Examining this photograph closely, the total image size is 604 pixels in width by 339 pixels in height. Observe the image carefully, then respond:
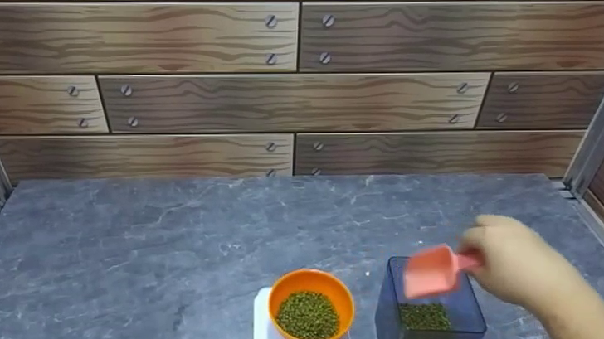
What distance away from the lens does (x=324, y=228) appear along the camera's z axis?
824mm

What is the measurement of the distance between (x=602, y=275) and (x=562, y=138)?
0.296 meters

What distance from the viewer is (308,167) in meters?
0.932

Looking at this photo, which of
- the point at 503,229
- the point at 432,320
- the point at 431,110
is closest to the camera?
the point at 503,229

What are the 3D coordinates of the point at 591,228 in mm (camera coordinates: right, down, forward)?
(536, 111, 873)

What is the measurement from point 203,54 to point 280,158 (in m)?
0.264

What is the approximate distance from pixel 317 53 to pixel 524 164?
528 mm

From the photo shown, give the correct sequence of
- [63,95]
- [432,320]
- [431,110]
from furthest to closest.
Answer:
1. [431,110]
2. [63,95]
3. [432,320]

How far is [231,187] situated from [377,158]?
0.999 feet

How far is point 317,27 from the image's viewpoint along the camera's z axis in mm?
752

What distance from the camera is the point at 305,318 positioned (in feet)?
1.957

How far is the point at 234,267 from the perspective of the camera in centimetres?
74.6

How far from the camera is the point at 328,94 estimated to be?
0.829m

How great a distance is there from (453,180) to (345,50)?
0.371 m

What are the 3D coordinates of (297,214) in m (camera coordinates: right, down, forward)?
(-0.008, 0.084, 0.848)

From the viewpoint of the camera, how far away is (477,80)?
0.843 metres

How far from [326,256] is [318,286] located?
14.4 cm

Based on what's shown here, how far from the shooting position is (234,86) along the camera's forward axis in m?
0.805

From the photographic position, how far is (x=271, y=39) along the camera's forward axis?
2.488ft

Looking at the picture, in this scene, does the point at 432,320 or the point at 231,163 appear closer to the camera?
the point at 432,320

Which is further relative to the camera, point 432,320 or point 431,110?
point 431,110

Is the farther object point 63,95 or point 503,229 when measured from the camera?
point 63,95

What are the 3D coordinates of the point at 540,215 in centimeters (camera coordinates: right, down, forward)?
(44.9, 8.7, 87.9)
